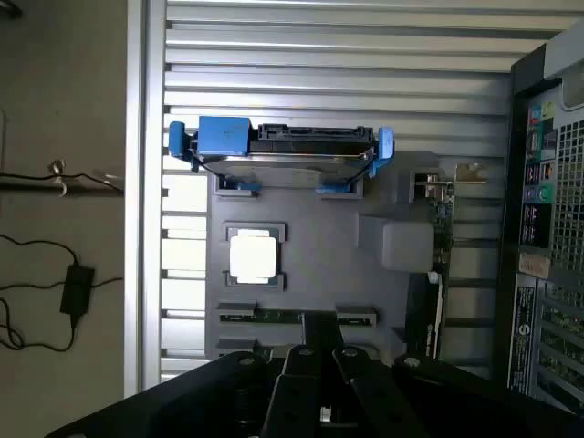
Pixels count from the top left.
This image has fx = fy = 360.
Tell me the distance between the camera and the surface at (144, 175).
Approximately 0.352 meters
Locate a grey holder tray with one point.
(319, 237)
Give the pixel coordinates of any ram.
(265, 316)
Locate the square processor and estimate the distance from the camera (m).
(253, 256), 0.326 meters
